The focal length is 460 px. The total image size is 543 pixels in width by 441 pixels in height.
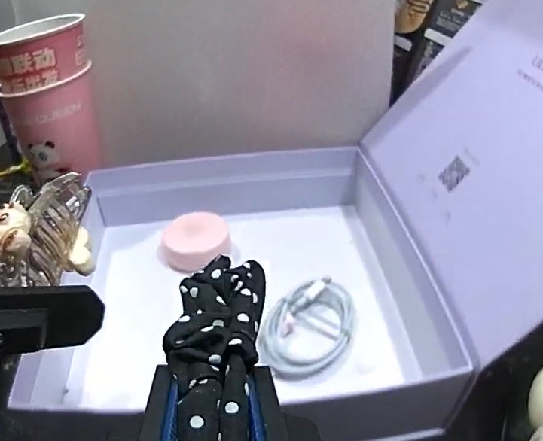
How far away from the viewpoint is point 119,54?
0.36m

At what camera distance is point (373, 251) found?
0.35 metres

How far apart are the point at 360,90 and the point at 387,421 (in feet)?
0.79

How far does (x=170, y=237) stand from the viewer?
335 mm

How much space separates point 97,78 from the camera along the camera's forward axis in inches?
15.03

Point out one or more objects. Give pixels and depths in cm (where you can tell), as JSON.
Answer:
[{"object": "black polka-dot scrunchie", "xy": [219, 345], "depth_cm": 11.3}, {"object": "pink round case", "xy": [196, 241], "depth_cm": 33.0}, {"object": "open lilac box", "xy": [419, 405], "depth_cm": 20.4}, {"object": "coiled white cable", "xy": [309, 322]}]

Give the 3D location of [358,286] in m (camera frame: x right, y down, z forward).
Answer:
(0.061, 0.045, 0.317)

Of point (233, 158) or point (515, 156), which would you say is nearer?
point (515, 156)

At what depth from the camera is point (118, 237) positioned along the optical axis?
14.59 inches

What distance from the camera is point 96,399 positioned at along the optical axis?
0.25 metres

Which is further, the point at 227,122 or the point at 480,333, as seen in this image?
the point at 227,122

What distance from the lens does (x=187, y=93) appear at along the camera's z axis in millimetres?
373

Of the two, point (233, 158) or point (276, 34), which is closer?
point (276, 34)

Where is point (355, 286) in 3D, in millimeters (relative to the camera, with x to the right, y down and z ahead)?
(59, 45, 317)

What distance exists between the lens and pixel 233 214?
39.0cm

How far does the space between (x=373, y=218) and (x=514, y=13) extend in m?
0.19

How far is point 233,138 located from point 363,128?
109mm

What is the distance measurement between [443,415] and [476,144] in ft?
0.51
